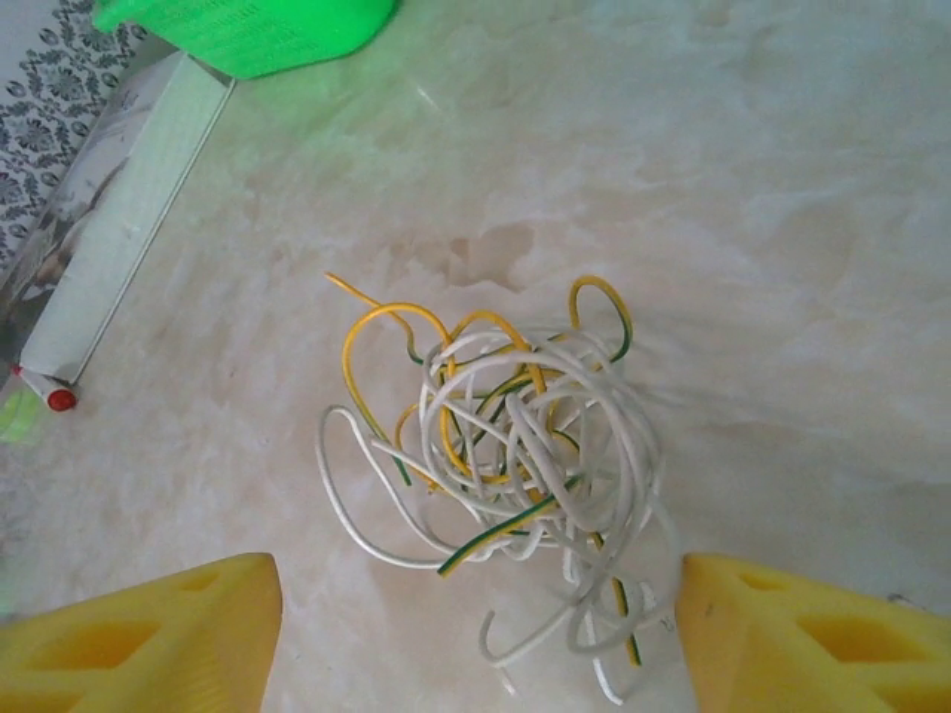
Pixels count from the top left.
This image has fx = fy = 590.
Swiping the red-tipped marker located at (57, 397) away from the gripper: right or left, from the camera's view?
left

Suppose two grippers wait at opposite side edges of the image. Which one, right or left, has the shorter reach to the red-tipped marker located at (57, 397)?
left

